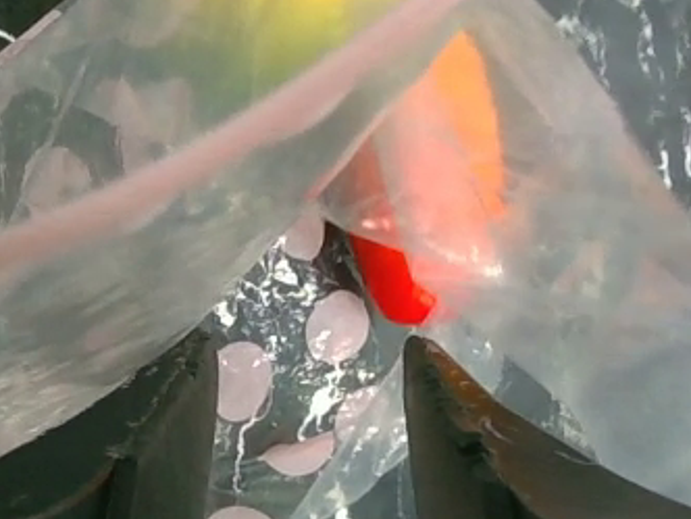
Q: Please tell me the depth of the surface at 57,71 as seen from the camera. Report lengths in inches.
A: 8.6 in
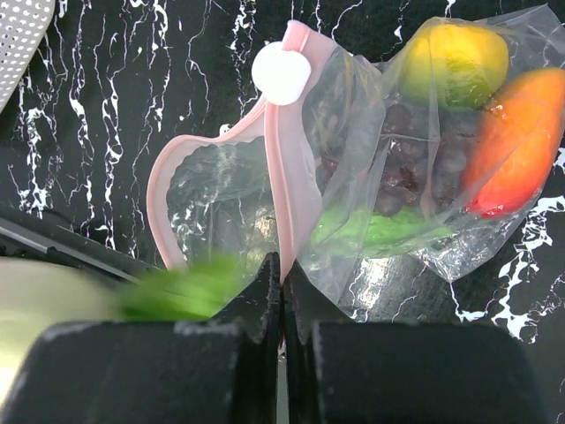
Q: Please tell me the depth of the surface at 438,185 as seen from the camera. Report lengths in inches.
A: 11.3 in
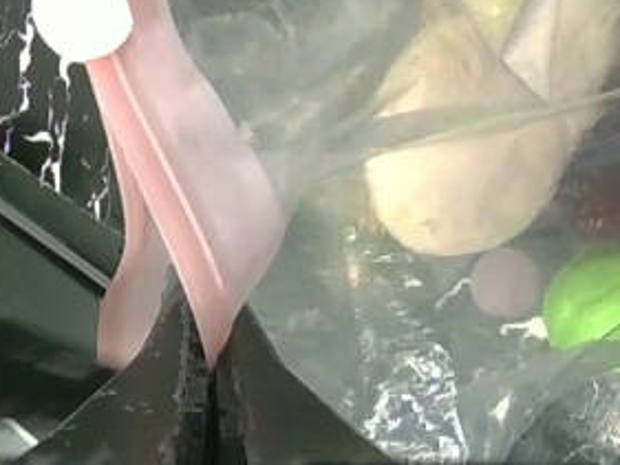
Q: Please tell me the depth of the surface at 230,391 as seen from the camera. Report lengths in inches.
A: 3.9 in
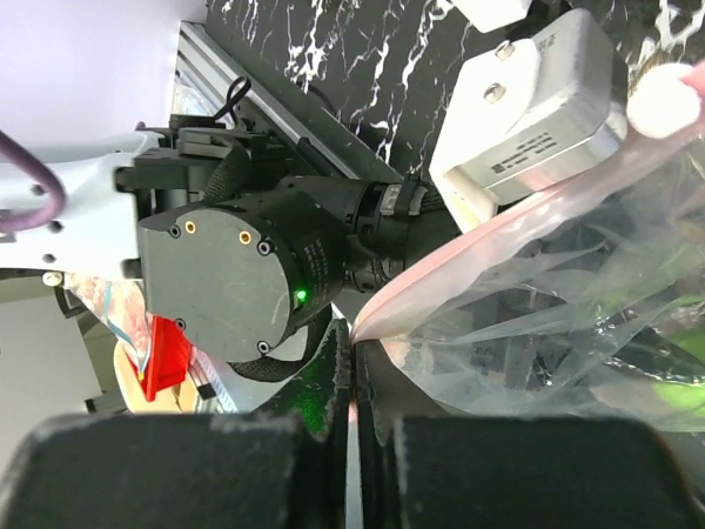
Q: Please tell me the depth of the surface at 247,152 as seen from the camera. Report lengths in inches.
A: 9.1 in
